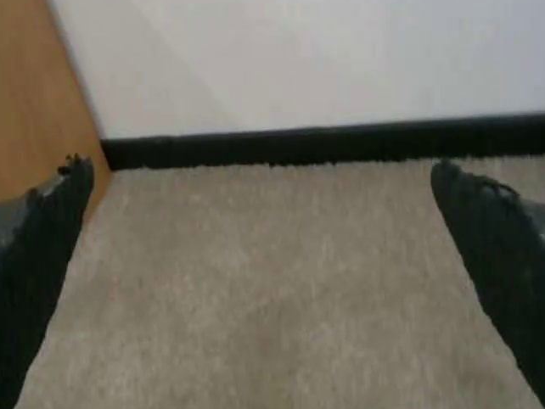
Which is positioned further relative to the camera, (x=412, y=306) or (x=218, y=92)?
(x=218, y=92)

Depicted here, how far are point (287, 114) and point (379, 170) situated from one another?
148 millimetres

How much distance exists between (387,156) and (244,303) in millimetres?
270

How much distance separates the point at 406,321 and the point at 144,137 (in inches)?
18.76

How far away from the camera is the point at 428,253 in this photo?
520 mm

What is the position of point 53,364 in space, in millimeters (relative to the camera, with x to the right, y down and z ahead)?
(-289, 158, 522)

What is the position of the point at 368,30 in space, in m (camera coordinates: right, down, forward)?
(0.120, -0.165, 0.529)

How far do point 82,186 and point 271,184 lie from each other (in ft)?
1.75

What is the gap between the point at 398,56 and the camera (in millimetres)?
541

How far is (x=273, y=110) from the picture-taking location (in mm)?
627

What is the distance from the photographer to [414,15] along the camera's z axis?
50.6 cm

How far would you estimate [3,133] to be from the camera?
20.74 inches

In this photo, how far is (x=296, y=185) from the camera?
637mm

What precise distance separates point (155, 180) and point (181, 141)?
0.07 meters

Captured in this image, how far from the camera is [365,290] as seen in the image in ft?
1.66

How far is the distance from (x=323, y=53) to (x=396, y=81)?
10.0cm

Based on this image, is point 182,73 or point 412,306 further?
point 182,73

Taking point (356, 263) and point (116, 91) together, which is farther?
point (116, 91)

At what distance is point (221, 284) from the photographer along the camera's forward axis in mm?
549

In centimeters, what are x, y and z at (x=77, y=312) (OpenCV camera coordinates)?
(-27.7, 11.6, 56.6)

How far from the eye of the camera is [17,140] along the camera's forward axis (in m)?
0.55
